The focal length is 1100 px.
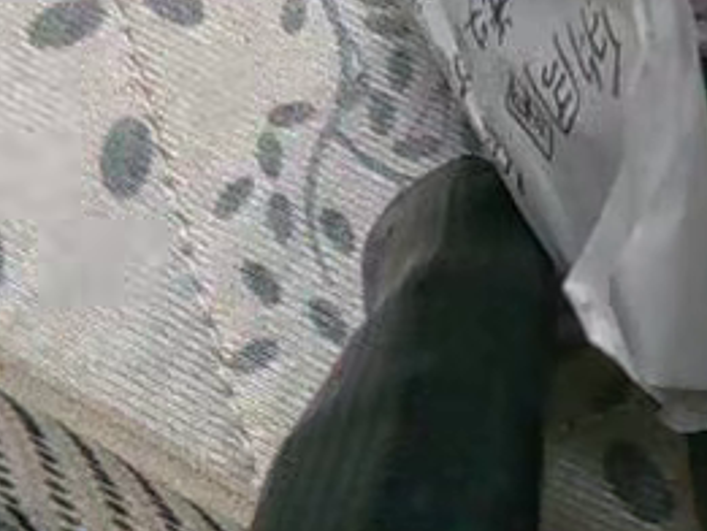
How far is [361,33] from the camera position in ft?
0.357

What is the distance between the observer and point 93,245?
103 millimetres

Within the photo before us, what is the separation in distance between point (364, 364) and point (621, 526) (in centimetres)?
2.5

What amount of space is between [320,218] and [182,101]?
0.019 meters

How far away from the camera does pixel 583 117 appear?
3.39 inches

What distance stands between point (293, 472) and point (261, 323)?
0.075ft

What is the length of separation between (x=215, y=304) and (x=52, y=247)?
0.051 feet

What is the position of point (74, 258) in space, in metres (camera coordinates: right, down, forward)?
(-0.024, -0.001, 0.103)

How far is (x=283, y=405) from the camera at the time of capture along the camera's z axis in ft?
0.318

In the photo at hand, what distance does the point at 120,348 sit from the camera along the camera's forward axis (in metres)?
0.099

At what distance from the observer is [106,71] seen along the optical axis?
0.110 metres

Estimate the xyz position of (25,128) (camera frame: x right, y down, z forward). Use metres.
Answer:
(-0.030, -0.013, 0.108)

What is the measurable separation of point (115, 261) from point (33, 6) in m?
0.029

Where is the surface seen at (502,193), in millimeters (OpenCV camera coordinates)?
(14, -7, 100)

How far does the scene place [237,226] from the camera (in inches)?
4.06

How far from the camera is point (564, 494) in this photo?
0.091 m

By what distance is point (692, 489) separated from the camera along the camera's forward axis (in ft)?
0.294
